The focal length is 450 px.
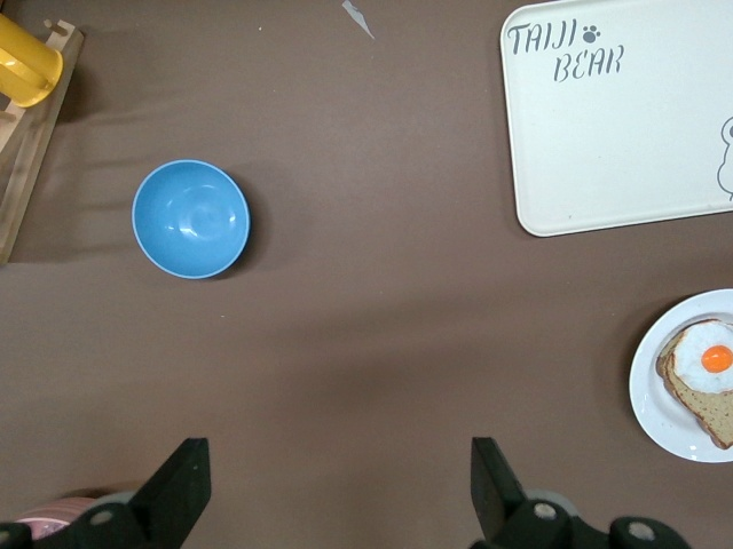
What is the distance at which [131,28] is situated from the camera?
525mm

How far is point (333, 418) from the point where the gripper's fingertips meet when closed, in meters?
0.440

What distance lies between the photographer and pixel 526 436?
1.908ft

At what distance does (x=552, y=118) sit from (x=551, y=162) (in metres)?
0.052

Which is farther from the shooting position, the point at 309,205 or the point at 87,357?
the point at 87,357

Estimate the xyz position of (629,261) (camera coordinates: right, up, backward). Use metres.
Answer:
(0.321, 0.023, -0.546)

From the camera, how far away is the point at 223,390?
584 millimetres

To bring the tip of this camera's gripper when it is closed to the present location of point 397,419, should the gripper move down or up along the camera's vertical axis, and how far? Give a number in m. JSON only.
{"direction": "down", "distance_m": 0.122}

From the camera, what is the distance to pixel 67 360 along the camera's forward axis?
23.03 inches

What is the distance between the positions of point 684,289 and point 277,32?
58.8cm

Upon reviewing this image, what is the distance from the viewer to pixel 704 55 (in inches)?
20.05

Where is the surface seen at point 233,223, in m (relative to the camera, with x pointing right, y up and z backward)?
(-0.169, 0.069, -0.548)

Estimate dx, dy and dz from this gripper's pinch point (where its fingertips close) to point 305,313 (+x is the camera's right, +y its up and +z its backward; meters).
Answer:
(-0.072, 0.018, -0.402)

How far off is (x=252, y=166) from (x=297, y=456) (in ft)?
1.259

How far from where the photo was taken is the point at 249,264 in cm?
56.0

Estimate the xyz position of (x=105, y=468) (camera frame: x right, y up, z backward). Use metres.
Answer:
(-0.364, -0.260, -0.606)

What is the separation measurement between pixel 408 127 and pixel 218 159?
0.771 feet

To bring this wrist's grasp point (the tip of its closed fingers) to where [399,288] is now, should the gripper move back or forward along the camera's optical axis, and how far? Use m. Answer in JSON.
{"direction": "forward", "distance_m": 0.395}

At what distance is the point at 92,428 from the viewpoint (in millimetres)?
598

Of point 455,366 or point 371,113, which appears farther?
point 455,366

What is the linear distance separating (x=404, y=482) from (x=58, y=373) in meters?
0.486

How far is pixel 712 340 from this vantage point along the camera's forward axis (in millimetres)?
522

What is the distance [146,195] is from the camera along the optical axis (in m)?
0.522

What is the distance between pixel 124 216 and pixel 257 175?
179 millimetres
